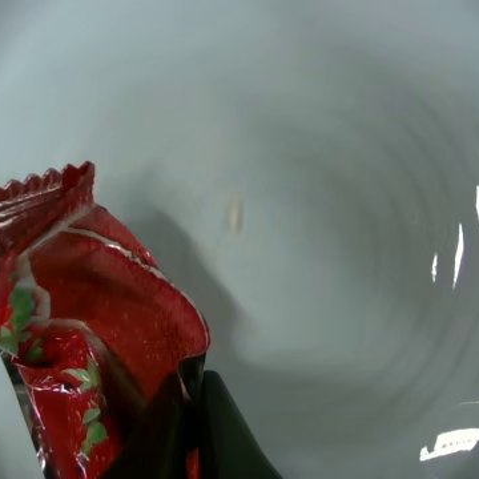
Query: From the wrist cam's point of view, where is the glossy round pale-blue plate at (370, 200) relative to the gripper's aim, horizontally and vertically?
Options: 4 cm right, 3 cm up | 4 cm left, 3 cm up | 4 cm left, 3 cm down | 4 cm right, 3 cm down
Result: 4 cm right, 3 cm up
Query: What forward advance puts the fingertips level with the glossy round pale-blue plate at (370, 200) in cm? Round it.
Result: 3 cm
